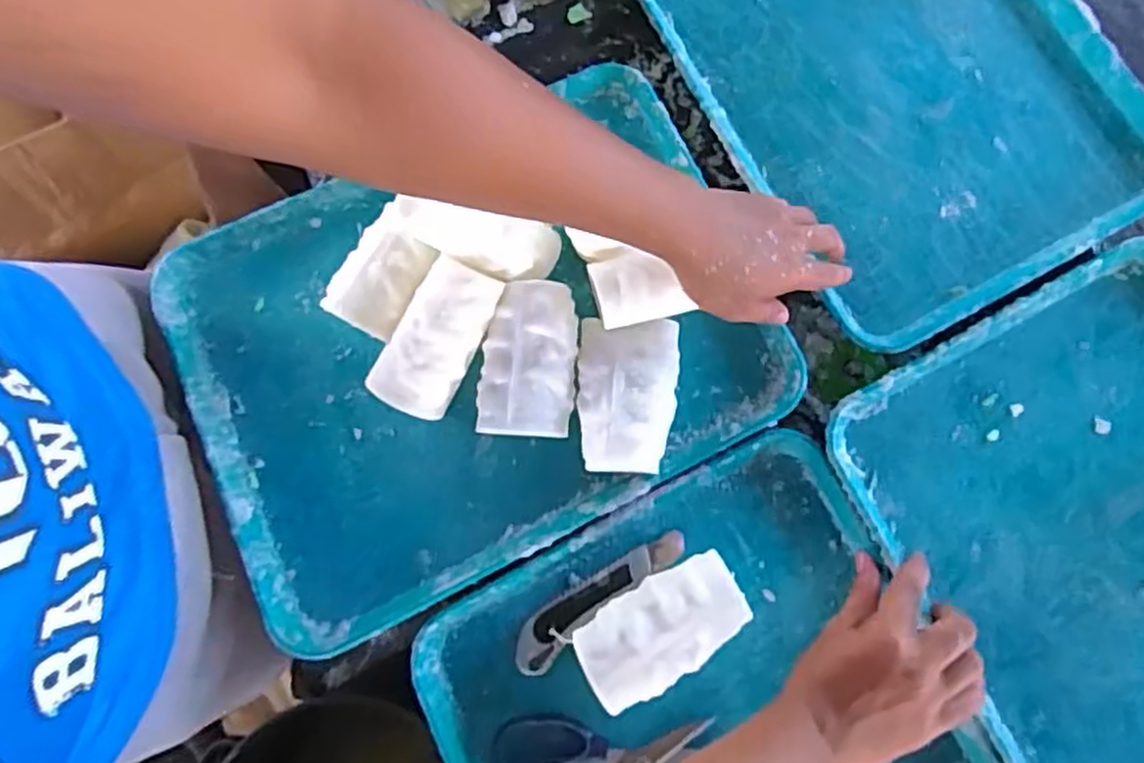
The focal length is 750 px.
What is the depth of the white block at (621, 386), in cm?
57.7
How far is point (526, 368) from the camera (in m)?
0.56
